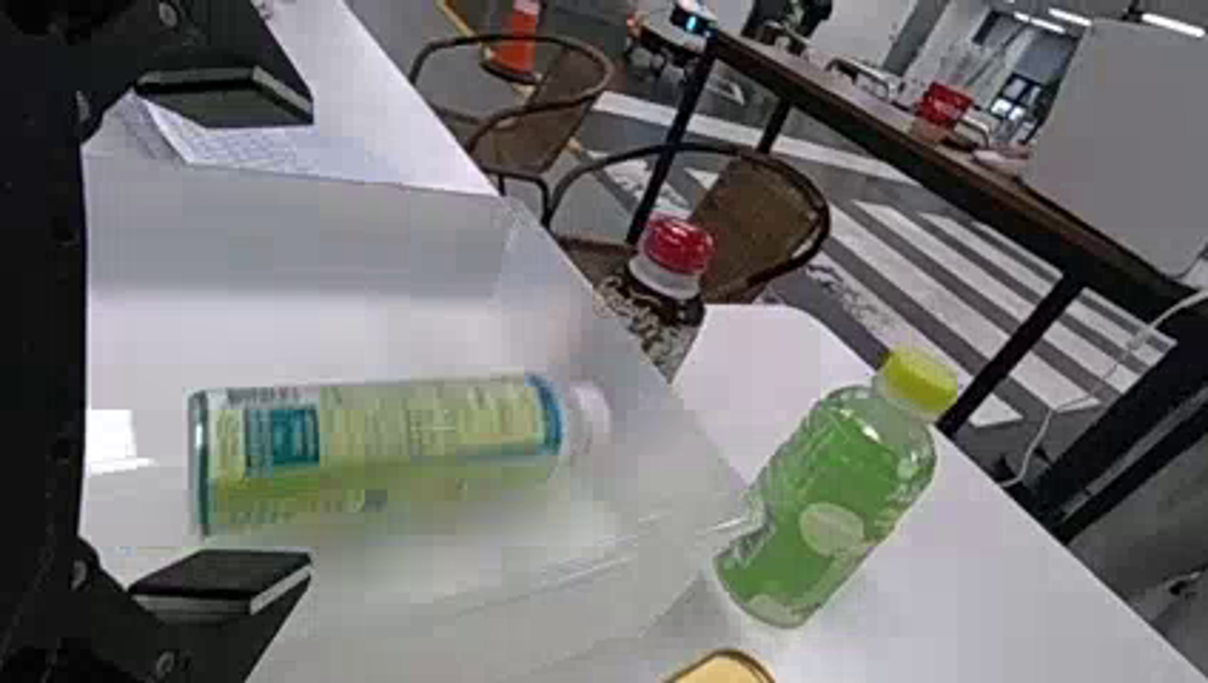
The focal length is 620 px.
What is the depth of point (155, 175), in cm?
31.1
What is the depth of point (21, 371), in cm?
8.1
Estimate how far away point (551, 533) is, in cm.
30.1
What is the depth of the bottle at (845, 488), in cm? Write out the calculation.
Actual size ≈ 5.8 cm
Edges: (789, 442), (892, 527)
Size in pixels = √((892 − 789)² + (527 − 442)²) = 134 px
Distance = focal length × actual size / size in pixels = 620 × 5.8 / 134 = 26.8 cm
